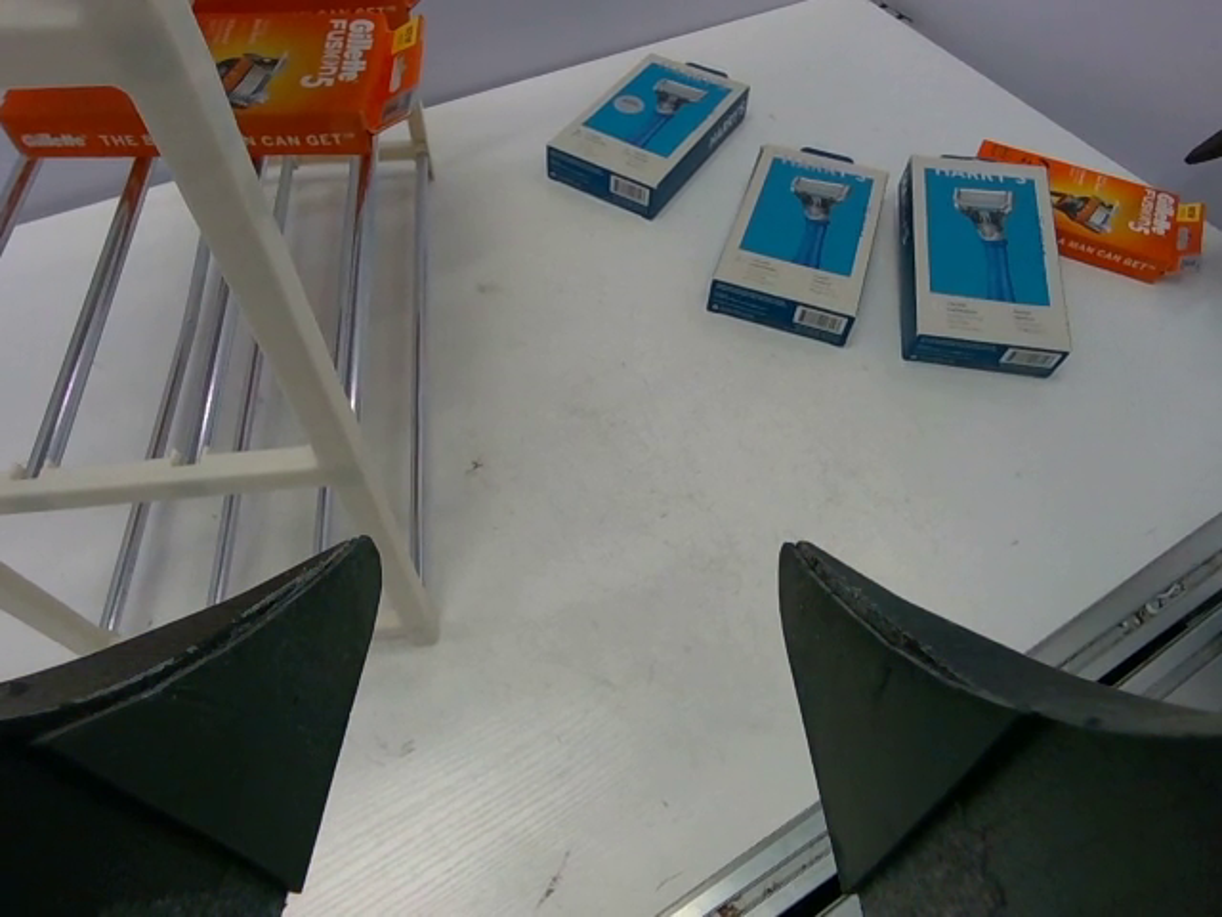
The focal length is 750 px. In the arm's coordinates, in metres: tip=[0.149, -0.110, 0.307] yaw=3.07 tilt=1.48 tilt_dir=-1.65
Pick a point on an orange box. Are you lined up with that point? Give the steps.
Orange box: pixel (316, 81)
Spot straight below the gripper: (577, 815)
Gap right in the image ≈ -0.145 m
Gap up in the image ≈ 0.306 m
Image right, in the arm's axes = (cos(yaw), sin(yaw)) = (cos(3.07), sin(3.07)) = (-0.997, 0.072)
Image up, in the arm's axes = (-sin(yaw), cos(yaw)) = (-0.072, -0.997)
Move = gap right · image right + gap up · image up = -0.145 · (-0.997, 0.072) + 0.306 · (-0.072, -0.997) = (0.123, -0.316) m
Target = tip + move = (0.149, -0.110) + (0.123, -0.316) = (0.272, -0.426) m
Distance to move = √(0.123² + (-0.316)²) = 0.339 m
Lined up (within 0.02 m)? 0.339 ≥ 0.02, so no
